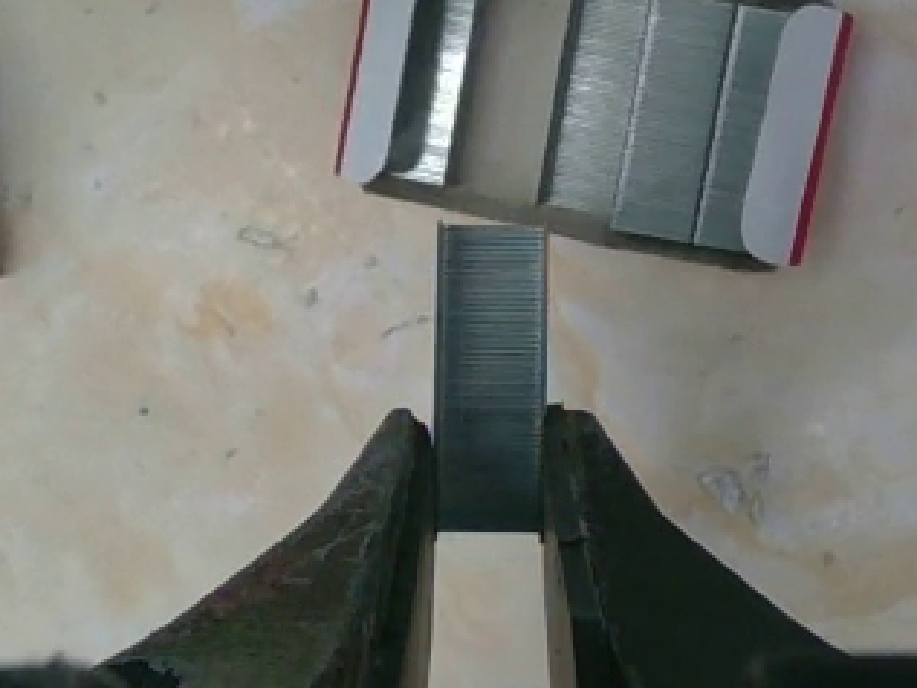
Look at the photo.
What's the z-distance of the grey strip at [493, 255] from the camera?
I'd estimate 14.6 centimeters.
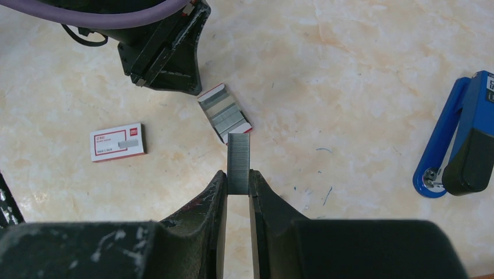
What's the z-distance of the box at [117, 142] from the camera?
I'd estimate 31.5 centimeters.
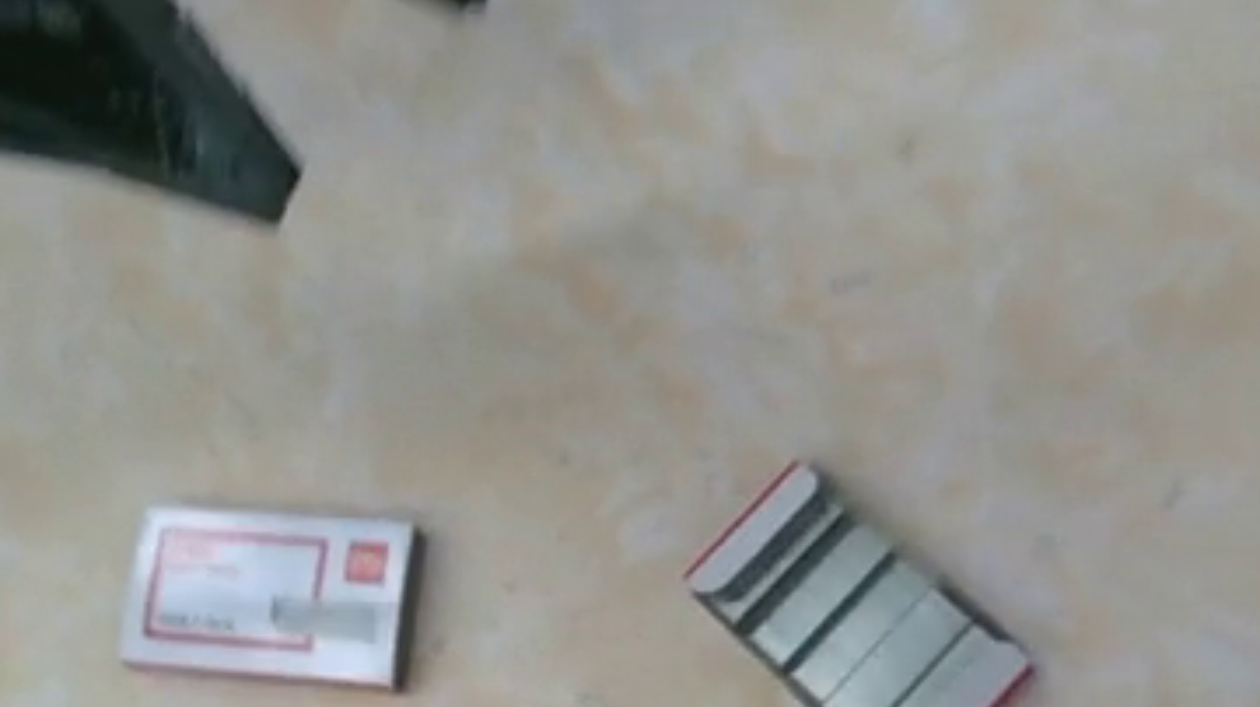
What's the z-distance of the white box at [267, 589] from the camera?
I'd estimate 35.5 centimeters.
